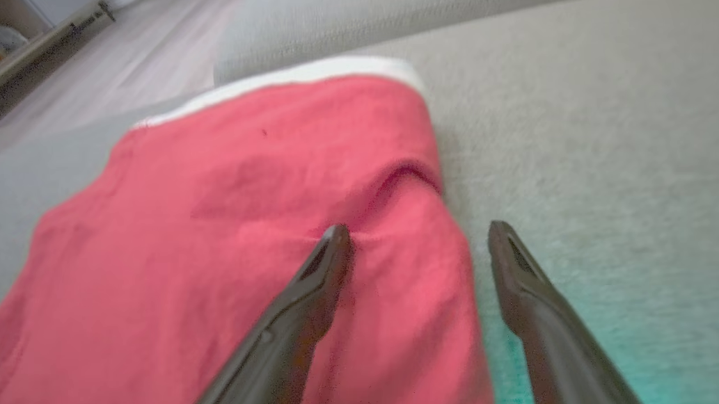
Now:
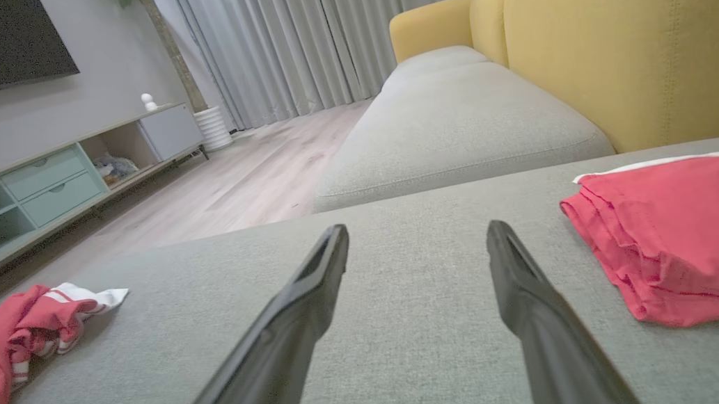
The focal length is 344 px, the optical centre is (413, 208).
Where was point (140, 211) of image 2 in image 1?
[42, 93]
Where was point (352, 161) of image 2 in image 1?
[263, 6]
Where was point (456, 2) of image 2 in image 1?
out of view
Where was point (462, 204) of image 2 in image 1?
[417, 67]
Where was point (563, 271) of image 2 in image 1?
[608, 205]
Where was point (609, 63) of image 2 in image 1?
out of view
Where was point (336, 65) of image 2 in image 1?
out of view
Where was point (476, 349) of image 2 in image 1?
hidden
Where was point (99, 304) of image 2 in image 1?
out of view
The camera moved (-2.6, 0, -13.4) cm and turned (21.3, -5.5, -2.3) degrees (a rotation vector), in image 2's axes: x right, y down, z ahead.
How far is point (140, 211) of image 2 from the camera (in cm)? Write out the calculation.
Same point in image 1: (42, 93)
Lens distortion: too large to triangulate
Depth by eye ≈ 208.0 cm
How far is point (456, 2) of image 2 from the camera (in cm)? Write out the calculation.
Same point in image 1: out of view, so can't triangulate
Depth by eye ≈ 249.5 cm
